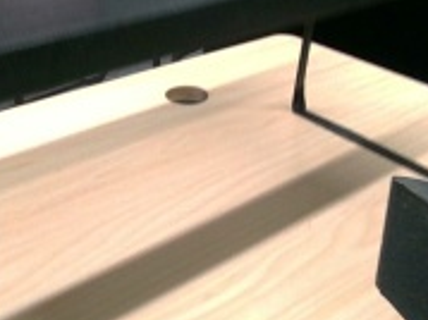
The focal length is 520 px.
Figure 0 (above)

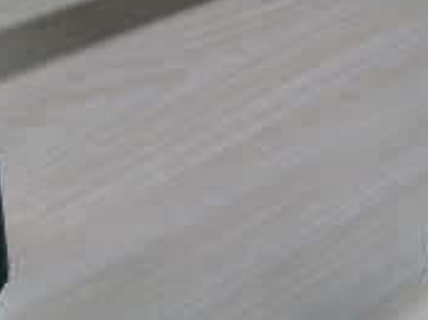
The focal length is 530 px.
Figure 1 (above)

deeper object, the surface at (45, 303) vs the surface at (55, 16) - the surface at (55, 16)
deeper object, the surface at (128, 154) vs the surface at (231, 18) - the surface at (231, 18)
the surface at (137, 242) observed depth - 0.212 m
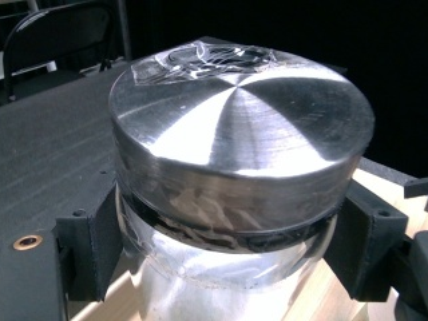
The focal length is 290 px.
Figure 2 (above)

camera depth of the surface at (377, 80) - 0.722 m
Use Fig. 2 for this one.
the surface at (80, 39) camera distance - 0.932 m
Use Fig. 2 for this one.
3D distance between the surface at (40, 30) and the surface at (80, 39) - 0.135 m
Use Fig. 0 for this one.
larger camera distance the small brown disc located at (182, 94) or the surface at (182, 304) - the small brown disc located at (182, 94)
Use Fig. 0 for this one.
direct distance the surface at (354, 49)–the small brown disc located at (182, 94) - 0.474 m
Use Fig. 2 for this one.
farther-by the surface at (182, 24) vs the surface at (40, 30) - 0.273 m
